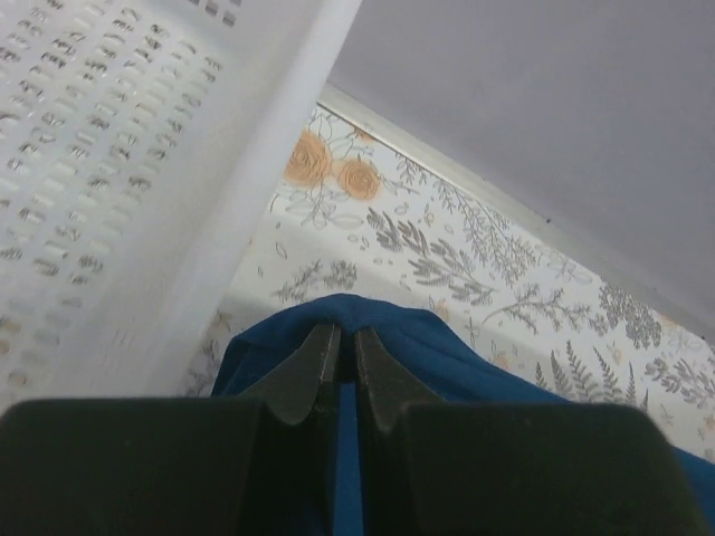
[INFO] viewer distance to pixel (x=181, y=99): 24.2 centimetres
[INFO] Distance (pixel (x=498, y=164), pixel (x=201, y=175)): 21.7 centimetres
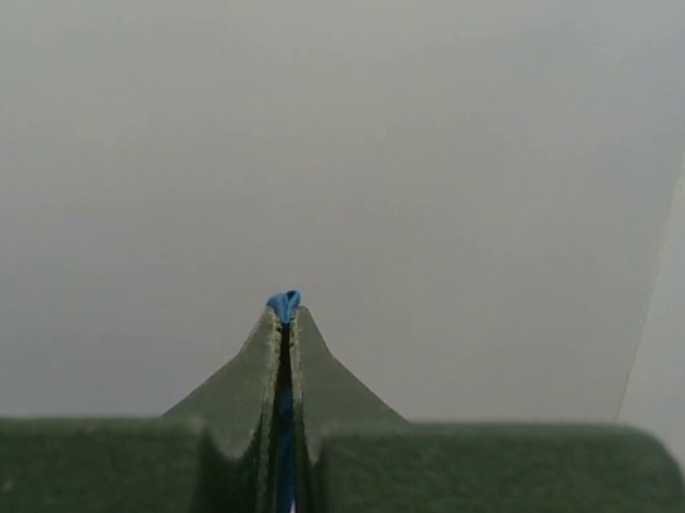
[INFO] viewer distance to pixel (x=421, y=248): 59.6 centimetres
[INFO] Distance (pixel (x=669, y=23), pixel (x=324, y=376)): 56.8 centimetres
